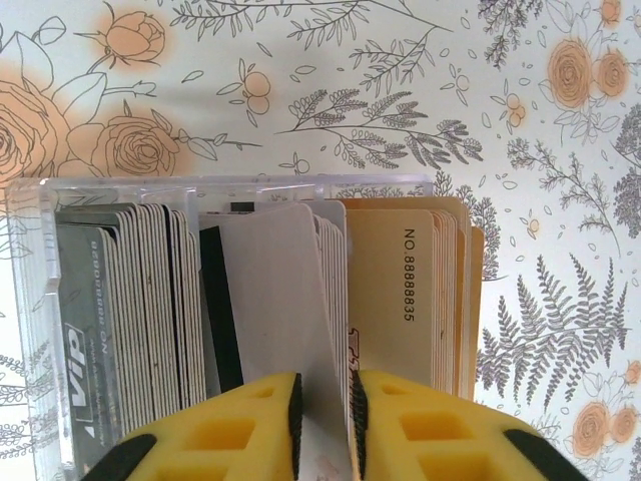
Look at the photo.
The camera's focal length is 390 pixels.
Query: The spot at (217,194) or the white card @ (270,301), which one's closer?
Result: That would be the white card @ (270,301).
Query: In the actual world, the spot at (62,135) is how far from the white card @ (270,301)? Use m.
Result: ~0.094 metres
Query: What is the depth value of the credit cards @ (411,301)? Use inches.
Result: About 4.2 inches.
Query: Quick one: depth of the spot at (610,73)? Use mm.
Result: That's 247 millimetres.
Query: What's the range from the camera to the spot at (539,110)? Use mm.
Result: Depth: 223 millimetres.
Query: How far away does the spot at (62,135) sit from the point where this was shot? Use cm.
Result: Looks like 12.9 centimetres.
